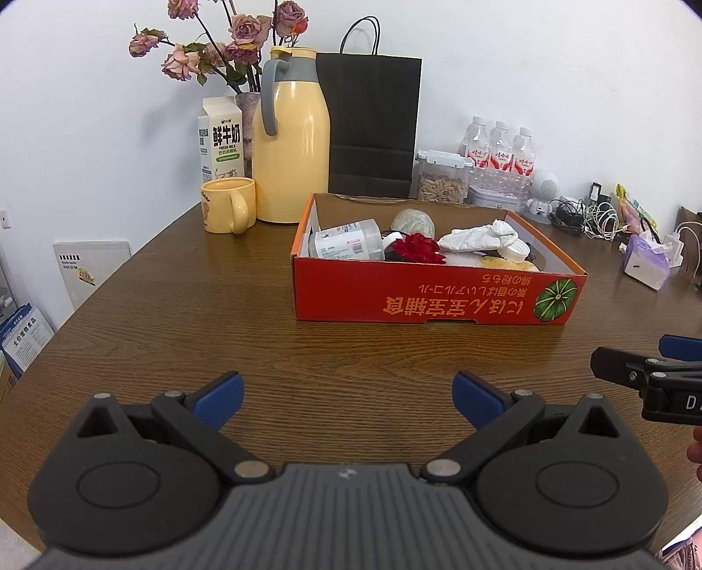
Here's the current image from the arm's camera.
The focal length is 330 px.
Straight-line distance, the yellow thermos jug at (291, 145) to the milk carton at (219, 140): seventeen centimetres.
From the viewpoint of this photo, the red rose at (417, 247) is thirty-five centimetres away.
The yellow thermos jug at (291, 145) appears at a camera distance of forty-eight centimetres.
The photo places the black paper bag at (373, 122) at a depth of fifty-eight centimetres.
